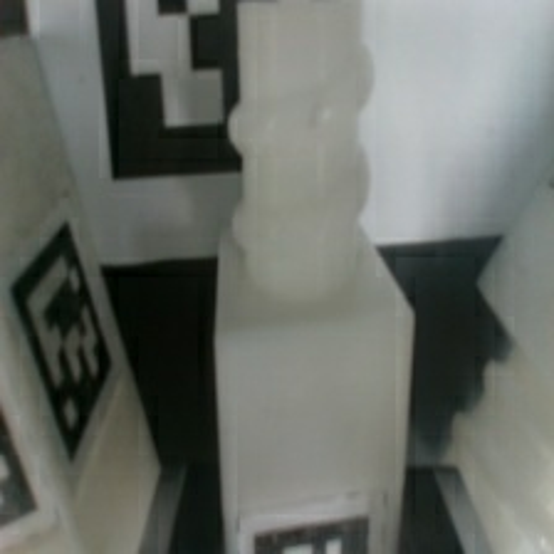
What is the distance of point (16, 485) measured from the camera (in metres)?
0.065

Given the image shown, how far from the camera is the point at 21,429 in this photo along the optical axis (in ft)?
0.207

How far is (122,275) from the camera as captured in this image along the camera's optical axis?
0.291ft

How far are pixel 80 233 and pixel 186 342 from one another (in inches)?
1.04

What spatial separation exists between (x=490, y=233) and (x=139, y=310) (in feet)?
0.268

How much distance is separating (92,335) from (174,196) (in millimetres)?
24

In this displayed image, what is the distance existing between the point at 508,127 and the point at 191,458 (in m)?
0.086

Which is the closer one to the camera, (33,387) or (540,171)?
(33,387)

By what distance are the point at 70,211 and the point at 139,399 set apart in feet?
0.099

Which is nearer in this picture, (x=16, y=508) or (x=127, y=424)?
(x=16, y=508)

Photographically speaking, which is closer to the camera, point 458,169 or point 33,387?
point 33,387

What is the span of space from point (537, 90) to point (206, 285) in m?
0.076

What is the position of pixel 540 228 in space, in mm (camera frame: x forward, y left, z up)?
(84, -55, 5)

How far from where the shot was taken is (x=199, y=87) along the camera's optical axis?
0.264 ft

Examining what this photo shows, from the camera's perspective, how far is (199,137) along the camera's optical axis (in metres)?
0.083

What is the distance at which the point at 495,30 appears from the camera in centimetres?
8.1

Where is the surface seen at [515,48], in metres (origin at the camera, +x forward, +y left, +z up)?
(0.082, -0.049, 0.026)

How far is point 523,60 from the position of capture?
0.082 metres

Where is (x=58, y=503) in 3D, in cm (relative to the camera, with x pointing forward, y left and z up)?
(6.8, 3.9, -2.2)

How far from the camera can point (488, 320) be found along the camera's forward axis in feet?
0.312

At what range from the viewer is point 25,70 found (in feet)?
0.236
